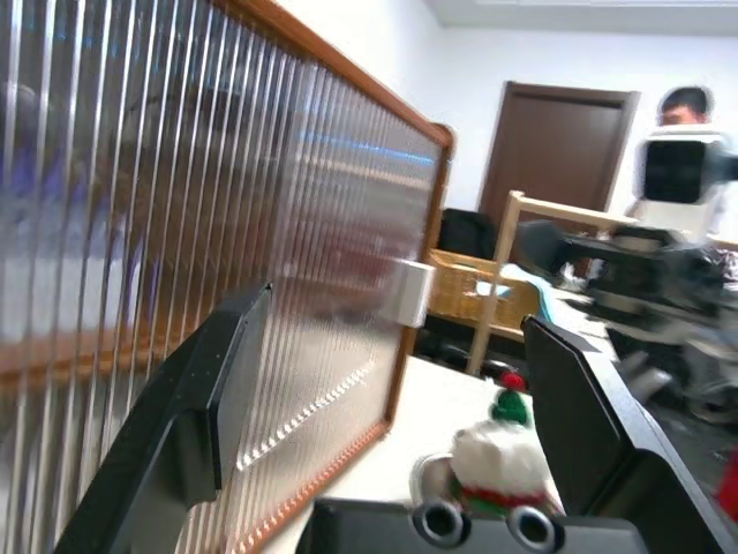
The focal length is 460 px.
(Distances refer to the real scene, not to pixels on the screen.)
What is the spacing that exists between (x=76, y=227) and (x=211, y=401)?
11.3 centimetres

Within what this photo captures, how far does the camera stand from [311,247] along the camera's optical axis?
0.922ft

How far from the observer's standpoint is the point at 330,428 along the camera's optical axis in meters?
0.39

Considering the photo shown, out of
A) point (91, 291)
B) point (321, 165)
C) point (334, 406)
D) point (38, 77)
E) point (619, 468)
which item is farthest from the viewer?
point (334, 406)

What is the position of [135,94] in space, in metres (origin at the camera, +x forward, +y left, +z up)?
(0.153, 0.080, 0.064)

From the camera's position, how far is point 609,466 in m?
0.07

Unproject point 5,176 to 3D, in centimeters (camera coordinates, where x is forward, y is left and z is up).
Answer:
(12.7, 10.4, 3.0)

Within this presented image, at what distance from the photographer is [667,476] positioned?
0.07 metres

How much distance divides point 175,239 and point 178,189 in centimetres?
2.0

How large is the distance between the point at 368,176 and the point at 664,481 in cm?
28.8

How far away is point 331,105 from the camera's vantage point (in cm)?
26.1

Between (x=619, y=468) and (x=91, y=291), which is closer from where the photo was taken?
(x=619, y=468)

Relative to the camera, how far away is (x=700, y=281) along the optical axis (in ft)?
0.77

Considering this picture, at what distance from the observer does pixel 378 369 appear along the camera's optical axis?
47.0 centimetres

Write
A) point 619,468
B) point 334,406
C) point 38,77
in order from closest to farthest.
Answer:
1. point 619,468
2. point 38,77
3. point 334,406

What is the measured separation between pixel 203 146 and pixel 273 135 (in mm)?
46

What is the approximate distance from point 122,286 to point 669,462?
0.17 metres

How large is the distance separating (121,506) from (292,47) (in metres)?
0.22

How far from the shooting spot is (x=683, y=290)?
225 mm

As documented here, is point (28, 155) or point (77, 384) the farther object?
point (77, 384)

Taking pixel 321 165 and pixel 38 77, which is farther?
pixel 321 165

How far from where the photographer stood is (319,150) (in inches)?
10.33

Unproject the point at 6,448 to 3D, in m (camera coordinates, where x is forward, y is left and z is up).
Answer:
(0.145, 0.117, -0.055)
